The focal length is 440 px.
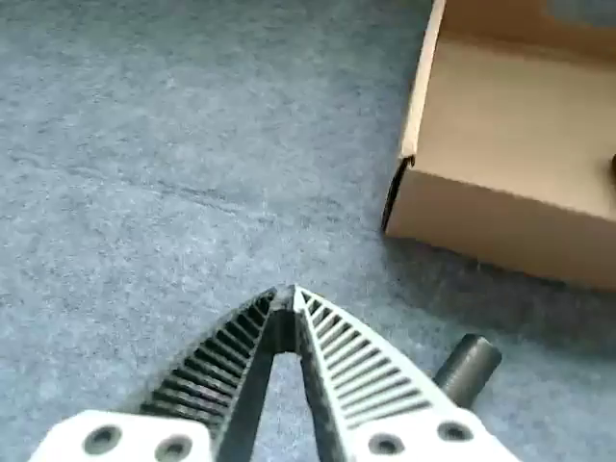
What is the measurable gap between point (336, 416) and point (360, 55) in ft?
0.771

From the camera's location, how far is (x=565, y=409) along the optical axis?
0.178 meters

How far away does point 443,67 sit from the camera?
0.830 feet

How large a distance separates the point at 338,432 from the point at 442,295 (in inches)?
5.20

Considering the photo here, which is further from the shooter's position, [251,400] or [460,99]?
[460,99]

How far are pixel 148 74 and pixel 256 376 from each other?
0.713ft

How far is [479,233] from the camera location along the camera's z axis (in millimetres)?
189

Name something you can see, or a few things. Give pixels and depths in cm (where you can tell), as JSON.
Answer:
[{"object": "loose sleeve", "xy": [468, 365], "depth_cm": 17.6}, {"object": "grey bench", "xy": [145, 145]}]

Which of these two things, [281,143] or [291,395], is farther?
[281,143]

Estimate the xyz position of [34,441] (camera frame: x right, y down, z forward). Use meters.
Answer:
(-0.106, 0.085, 0.172)

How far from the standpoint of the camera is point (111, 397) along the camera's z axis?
0.586ft

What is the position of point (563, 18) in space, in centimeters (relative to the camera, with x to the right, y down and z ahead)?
(15.7, -12.4, 26.1)

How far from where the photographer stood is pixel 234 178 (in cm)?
22.5

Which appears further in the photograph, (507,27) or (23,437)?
(507,27)

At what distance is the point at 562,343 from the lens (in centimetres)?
18.9

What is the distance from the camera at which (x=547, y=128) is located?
0.237m

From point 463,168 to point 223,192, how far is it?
0.403ft

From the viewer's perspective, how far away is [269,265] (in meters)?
0.200
